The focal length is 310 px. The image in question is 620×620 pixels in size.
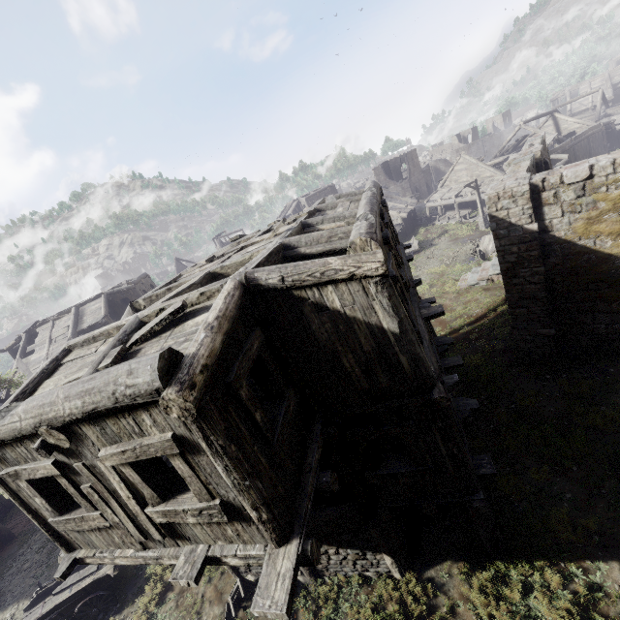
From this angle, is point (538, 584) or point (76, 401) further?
point (538, 584)

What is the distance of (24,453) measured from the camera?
4.71 metres

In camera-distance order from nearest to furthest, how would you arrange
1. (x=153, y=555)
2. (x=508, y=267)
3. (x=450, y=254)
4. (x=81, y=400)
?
(x=81, y=400), (x=153, y=555), (x=508, y=267), (x=450, y=254)

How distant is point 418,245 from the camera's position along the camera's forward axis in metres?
33.0

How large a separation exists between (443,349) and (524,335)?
15.1 ft

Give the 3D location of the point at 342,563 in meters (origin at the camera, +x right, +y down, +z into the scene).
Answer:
(0.83, 6.46, 7.91)

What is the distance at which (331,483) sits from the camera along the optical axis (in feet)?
15.9

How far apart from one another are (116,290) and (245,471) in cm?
2726

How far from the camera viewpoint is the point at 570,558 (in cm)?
666

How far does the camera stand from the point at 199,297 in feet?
17.8

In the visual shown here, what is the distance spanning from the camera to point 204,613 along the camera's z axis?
29.1 feet

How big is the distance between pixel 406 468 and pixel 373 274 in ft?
13.8

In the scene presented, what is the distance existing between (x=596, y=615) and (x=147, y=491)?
8232 mm

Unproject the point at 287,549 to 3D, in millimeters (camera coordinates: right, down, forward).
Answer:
(-299, 3145, 4066)

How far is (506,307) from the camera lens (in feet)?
57.6

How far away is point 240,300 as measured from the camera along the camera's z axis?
497 cm

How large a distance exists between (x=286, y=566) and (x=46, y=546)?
19105 mm

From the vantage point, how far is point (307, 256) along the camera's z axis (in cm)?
686

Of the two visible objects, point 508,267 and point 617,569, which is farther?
point 508,267

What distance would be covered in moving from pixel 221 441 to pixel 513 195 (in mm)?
11617

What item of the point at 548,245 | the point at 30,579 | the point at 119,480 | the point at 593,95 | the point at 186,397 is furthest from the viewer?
the point at 593,95

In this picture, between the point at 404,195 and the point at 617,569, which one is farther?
the point at 404,195

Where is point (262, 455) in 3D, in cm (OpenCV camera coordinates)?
(-66, 201, 427)
